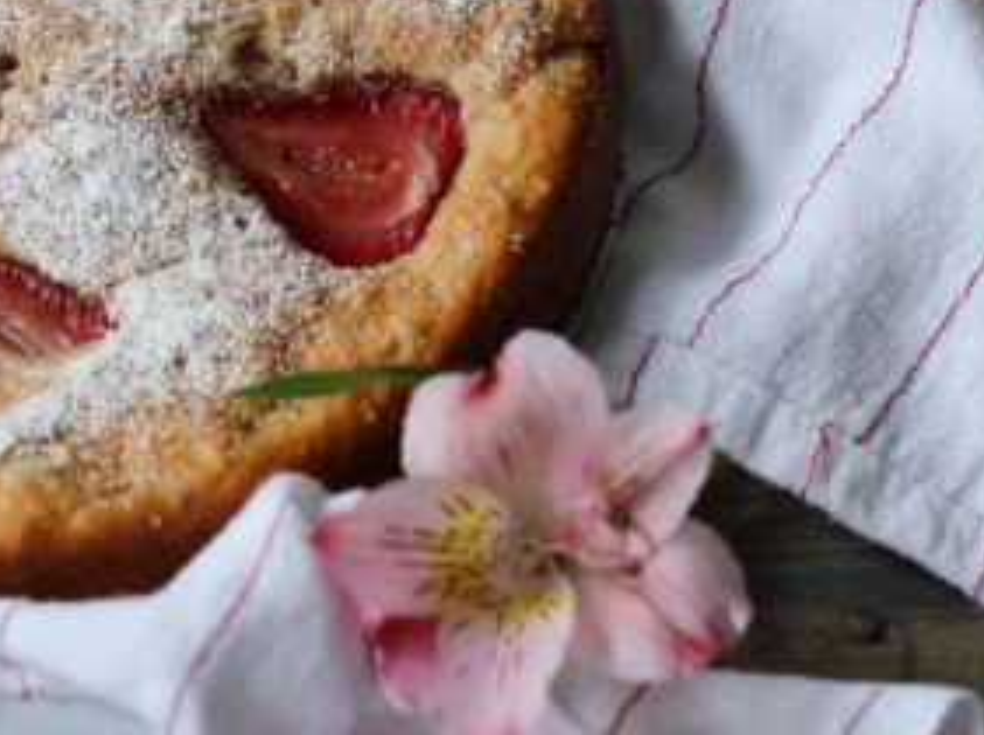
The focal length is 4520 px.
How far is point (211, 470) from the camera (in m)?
0.708
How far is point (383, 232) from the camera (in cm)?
74.5
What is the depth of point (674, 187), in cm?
78.2
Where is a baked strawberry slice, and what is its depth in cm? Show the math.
Position in the image: (348, 162)
Edge pixels: (204, 131), (456, 169)
Span in pixels = sqrt((456 - 204)**2 + (169 - 131)**2) = 255 px
Physical span ~ 4.3 cm
Depth = focal length * physical span / span in pixels = 4520 * 4.3 / 255 = 76.2 cm
